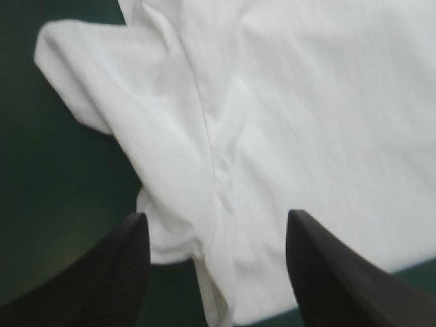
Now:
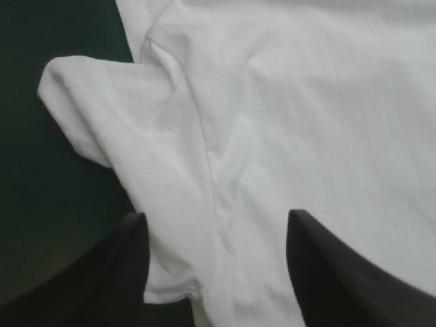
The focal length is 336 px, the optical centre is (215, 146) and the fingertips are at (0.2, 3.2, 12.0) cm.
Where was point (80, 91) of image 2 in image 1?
[76, 57]
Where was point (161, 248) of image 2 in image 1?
[163, 209]
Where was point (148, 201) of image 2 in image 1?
[148, 164]
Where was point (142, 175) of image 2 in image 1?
[142, 138]
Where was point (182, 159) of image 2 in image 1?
[180, 123]
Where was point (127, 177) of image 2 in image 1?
[127, 141]
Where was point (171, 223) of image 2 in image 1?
[171, 185]
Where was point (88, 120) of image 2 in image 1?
[85, 86]
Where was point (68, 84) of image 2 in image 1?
[63, 51]
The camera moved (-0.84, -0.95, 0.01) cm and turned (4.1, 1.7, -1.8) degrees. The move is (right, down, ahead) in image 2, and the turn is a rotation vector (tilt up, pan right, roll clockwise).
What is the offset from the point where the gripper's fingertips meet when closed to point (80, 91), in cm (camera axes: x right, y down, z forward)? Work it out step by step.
Same point in image 1: (76, 57)
Lens distortion: small
With the camera's turn undone = (76, 57) rotated by (-4.1, -1.7, 1.8) degrees = (69, 77)
Disparity in y = 77 - 91 = -14 px
Pixels from centre = 77 - 146 = -69 px
Depth = (focal length · move down - pixels from centre · move ahead) / disparity = (336 · (-0.95) - (-69) · 0.01) / (-14) = (-319.2 - (-0.69)) / (-14) = -318.51 / (-14) = 22.8 cm
Right of the camera = (x - centre x) · depth / focal length = (80 - 215) · 22.8 / 336 = -9.2 cm
Down from the camera = (y - centre y) · depth / focal length = (91 - 146) · 22.8 / 336 = -3.7 cm
From the fingertips = (right, down, depth) - fingertips = (-9.2, -3.7, 22.8) - (0.2, 3.2, 12.0) = (-9.4, -6.9, 10.8) cm
Is that point where the fingertips would close? no
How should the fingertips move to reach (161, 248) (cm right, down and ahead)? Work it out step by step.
Same point in image 1: (163, 209)
Lens distortion: small
With the camera's turn undone = (163, 209) rotated by (-4.1, -1.7, 1.8) degrees = (149, 233)
Disparity in y = 233 - 248 = -15 px
Pixels from centre = 233 - 146 = 87 px
Depth = (focal length · move down - pixels from centre · move ahead) / disparity = (336 · (-0.95) - 87 · 0.01) / (-15) = (-319.2 - 0.87) / (-15) = -320.07 / (-15) = 21.3 cm
Right of the camera = (x - centre x) · depth / focal length = (161 - 215) · 21.3 / 336 = -3.4 cm
Down from the camera = (y - centre y) · depth / focal length = (248 - 146) · 21.3 / 336 = 6.5 cm
From the fingertips = (right, down, depth) - fingertips = (-3.4, 6.5, 21.3) - (0.2, 3.2, 12.0) = (-3.6, 3.3, 9.3) cm
Is that point where the fingertips would close? no
